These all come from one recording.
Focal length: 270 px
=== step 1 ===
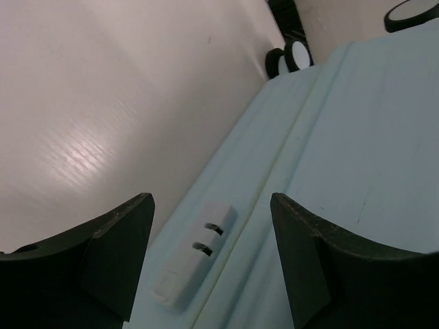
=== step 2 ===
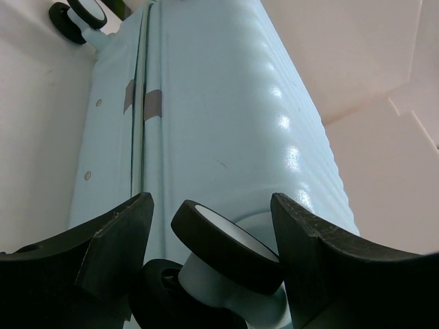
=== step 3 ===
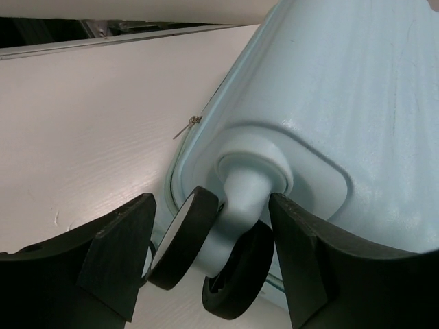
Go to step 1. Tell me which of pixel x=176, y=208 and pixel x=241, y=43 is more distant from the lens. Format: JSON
{"answer": "pixel x=241, y=43"}
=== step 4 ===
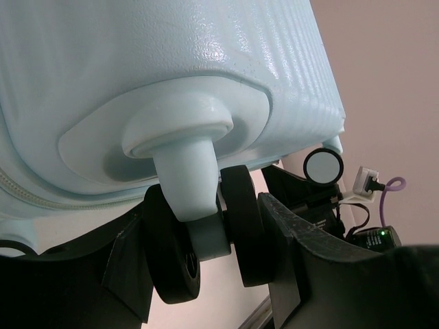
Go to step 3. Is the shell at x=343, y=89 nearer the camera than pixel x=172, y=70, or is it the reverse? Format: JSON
{"answer": "shell at x=343, y=89"}
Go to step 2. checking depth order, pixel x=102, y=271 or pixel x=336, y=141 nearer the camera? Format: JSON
{"answer": "pixel x=102, y=271"}
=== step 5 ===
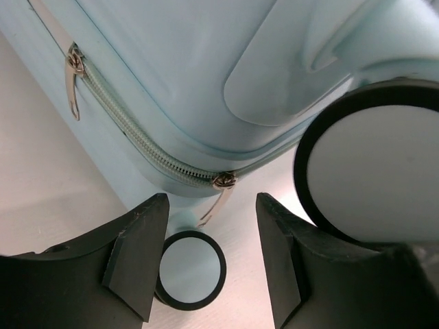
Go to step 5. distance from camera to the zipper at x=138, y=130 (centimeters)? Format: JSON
{"answer_cm": 14.1}
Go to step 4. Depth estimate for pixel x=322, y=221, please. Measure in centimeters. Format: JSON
{"answer_cm": 40.2}
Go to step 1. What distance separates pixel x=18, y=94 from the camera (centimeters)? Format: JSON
{"answer_cm": 18.4}
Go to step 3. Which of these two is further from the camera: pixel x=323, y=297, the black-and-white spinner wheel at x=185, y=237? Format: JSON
{"answer": "black-and-white spinner wheel at x=185, y=237"}
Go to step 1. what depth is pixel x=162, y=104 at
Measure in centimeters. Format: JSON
{"answer_cm": 27.0}
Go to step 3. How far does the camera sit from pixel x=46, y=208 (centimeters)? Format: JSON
{"answer_cm": 28.6}
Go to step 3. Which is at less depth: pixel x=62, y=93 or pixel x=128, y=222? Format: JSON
{"answer": "pixel x=128, y=222"}
